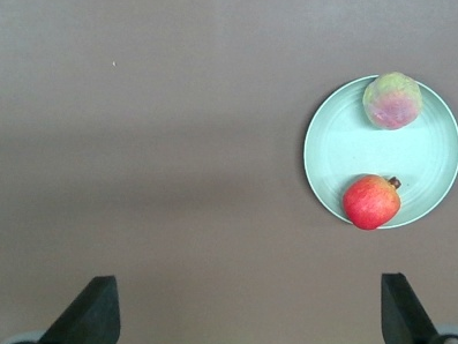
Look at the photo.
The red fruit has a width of 7.9 cm.
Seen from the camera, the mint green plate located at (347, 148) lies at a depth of 65.0 cm.
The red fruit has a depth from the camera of 60.8 cm.
